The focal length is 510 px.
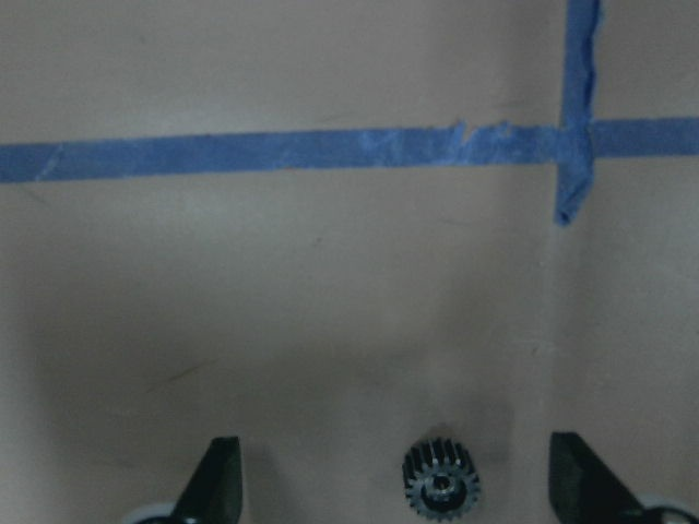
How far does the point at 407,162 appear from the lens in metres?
0.133

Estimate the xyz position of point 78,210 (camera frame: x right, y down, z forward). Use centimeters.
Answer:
(-7.4, -1.4, 13.6)

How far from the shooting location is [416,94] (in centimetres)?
13.0

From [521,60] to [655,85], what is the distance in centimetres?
3.6

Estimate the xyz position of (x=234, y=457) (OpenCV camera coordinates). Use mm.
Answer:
(-33, 54, 138)

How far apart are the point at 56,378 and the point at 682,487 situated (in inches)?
7.62

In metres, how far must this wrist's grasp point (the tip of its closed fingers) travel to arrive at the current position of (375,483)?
0.012

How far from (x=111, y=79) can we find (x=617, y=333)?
0.505ft

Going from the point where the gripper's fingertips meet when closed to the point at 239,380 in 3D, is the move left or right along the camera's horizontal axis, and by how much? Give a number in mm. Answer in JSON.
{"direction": "left", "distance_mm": 45}

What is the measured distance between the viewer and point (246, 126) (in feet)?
0.430

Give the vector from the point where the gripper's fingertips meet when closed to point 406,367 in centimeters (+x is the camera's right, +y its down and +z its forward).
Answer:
(0.3, -2.8, -1.3)

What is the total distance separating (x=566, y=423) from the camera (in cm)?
15.2

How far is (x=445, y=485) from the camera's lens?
0.150 m

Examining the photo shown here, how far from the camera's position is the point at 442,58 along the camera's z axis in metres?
0.128

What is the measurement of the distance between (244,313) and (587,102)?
4.25 inches

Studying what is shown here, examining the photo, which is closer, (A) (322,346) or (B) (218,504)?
(B) (218,504)

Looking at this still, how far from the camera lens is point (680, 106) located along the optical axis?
0.430 feet

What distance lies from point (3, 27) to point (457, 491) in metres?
0.174

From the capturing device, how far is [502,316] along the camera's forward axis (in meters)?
0.144

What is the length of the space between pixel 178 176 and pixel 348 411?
0.270 ft

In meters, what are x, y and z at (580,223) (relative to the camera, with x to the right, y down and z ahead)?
(0.062, -0.010, 0.138)

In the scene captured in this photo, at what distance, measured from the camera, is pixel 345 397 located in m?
0.149
